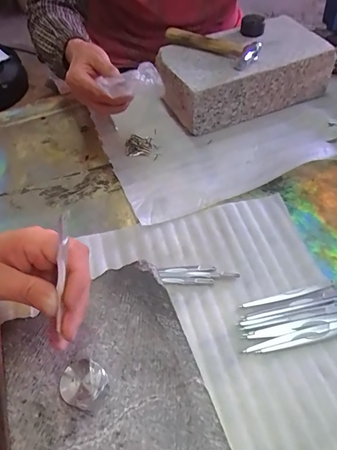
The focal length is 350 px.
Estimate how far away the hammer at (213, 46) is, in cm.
54.5
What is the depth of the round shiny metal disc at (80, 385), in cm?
26.9
